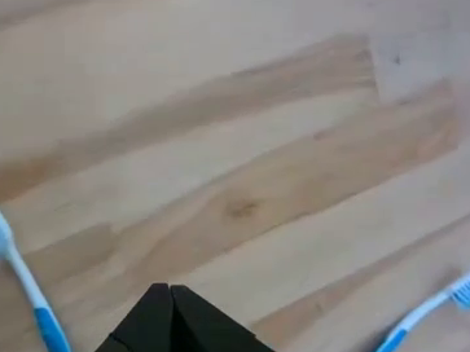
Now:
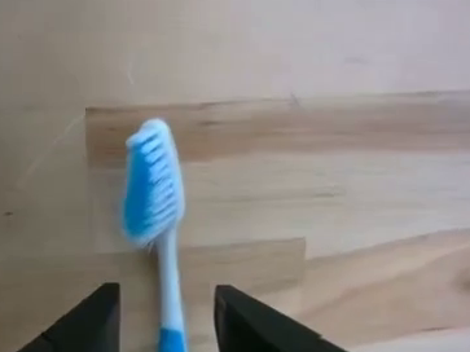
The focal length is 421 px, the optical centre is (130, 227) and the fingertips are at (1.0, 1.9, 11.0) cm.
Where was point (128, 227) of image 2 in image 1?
out of view
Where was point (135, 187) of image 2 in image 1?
out of view
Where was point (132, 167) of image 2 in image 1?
out of view
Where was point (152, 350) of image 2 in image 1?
[36, 326]
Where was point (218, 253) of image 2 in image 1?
[52, 249]
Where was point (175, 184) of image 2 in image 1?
out of view
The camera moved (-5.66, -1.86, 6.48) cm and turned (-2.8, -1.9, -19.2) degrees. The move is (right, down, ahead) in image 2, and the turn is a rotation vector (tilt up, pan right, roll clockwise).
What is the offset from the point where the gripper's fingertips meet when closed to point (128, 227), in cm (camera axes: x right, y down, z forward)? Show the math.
In image 1: out of view, so can't triangulate
Estimated depth ≈ 11.6 cm
Right of the camera = (x − centre x) × depth ÷ focal length = (128 − 130) × 11.6 ÷ 421 = -0.1 cm
Down from the camera = (y − centre y) × depth ÷ focal length = (227 − 227) × 11.6 ÷ 421 = 0.0 cm
Offset = (right, down, depth) − fingertips = (-0.1, 0.0, 11.6) − (1.0, 1.9, 11.0) = (-1.1, -1.9, 0.6) cm
Between the fingers? maybe
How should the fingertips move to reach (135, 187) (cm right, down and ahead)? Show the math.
In image 1: out of view, so can't triangulate
Estimated depth ≈ 11.1 cm
Right of the camera = (x − centre x) × depth ÷ focal length = (135 − 130) × 11.1 ÷ 421 = 0.1 cm
Down from the camera = (y − centre y) × depth ÷ focal length = (187 − 227) × 11.1 ÷ 421 = -1.1 cm
Offset = (right, down, depth) − fingertips = (0.1, -1.1, 11.1) − (1.0, 1.9, 11.0) = (-0.9, -3.0, 0.1) cm
Between the fingers? no
